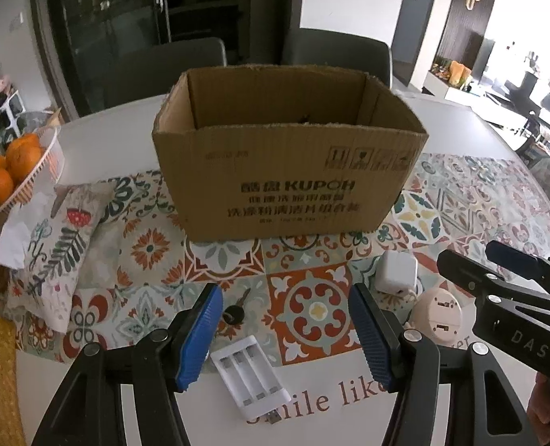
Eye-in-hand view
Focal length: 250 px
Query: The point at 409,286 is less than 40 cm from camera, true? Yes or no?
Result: Yes
